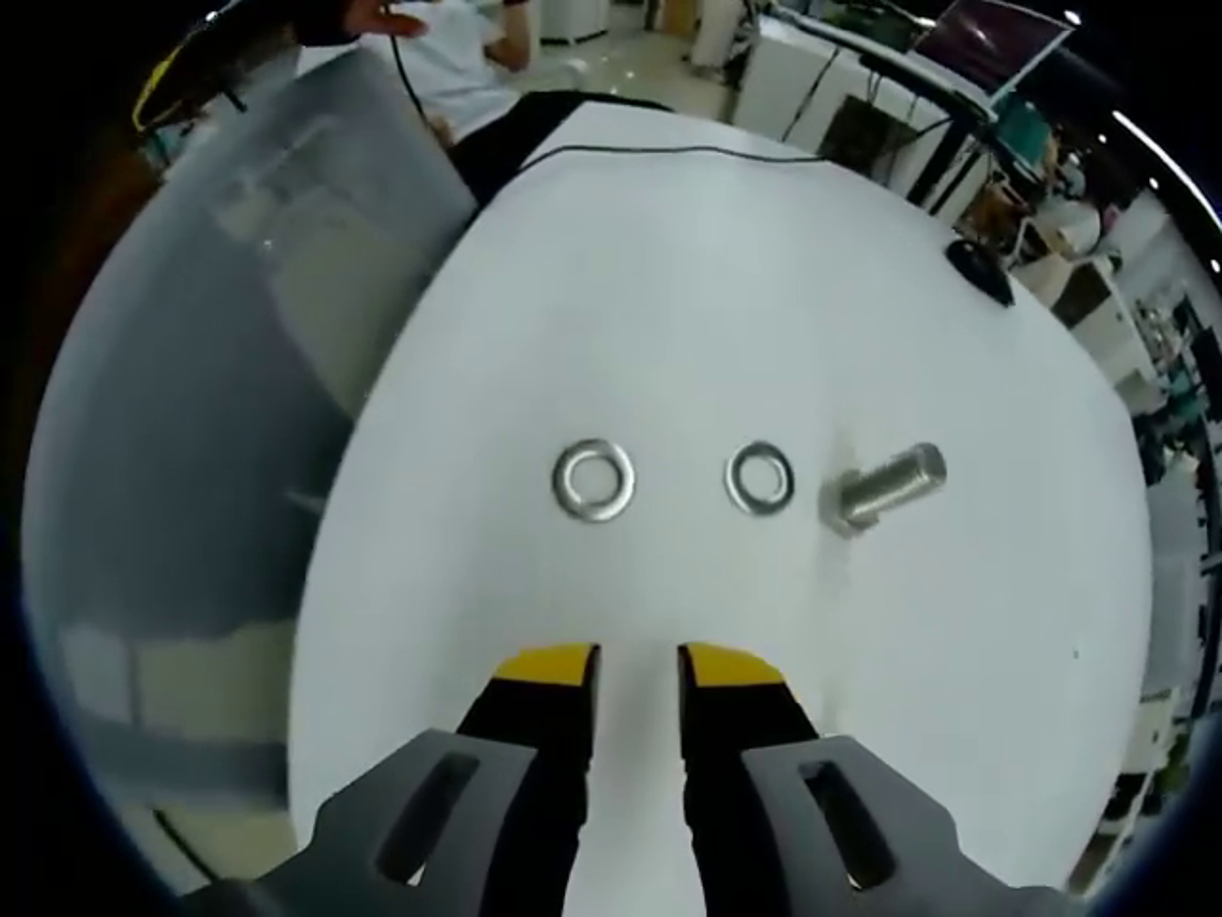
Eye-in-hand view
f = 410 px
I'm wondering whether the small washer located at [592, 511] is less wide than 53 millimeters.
yes
